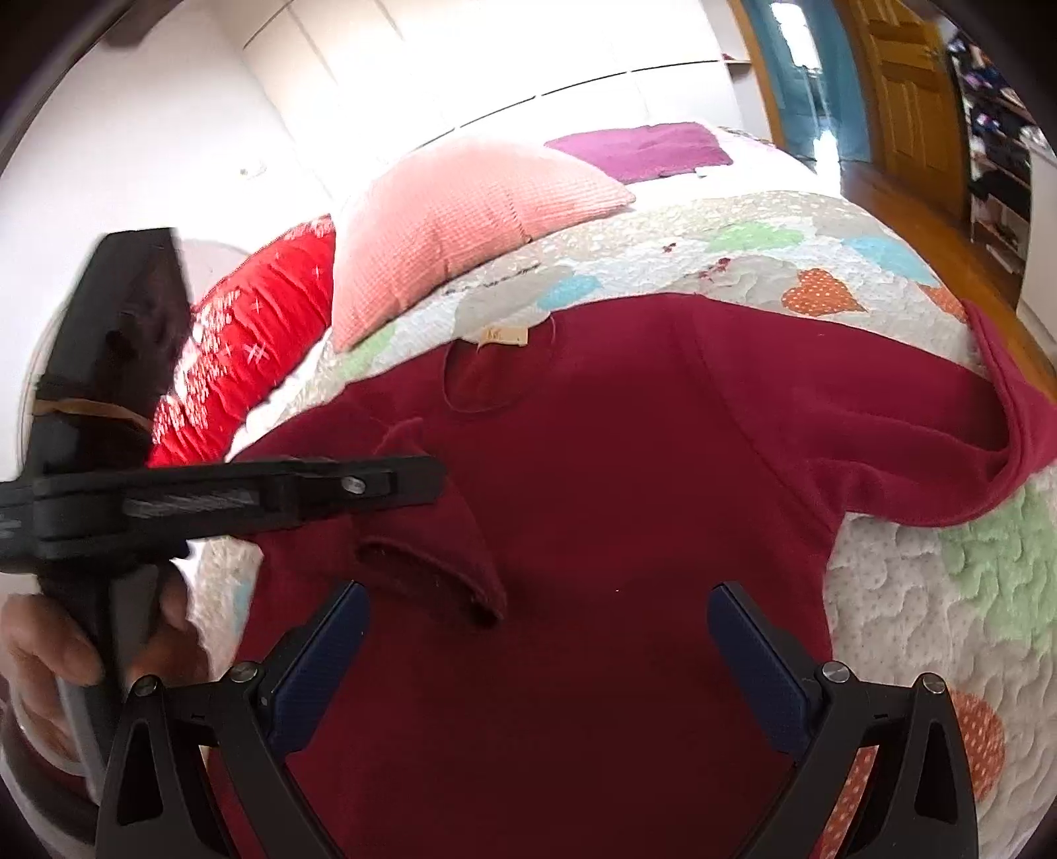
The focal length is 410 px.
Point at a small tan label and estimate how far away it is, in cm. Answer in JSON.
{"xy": [508, 335], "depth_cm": 31.3}
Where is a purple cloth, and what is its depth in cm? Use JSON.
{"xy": [644, 153], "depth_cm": 50.9}
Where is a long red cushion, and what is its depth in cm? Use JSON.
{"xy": [258, 323], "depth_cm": 48.9}
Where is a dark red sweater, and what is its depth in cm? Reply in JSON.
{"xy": [537, 696], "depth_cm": 14.4}
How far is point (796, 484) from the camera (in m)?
0.15
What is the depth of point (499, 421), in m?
0.26
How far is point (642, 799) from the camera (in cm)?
10.3
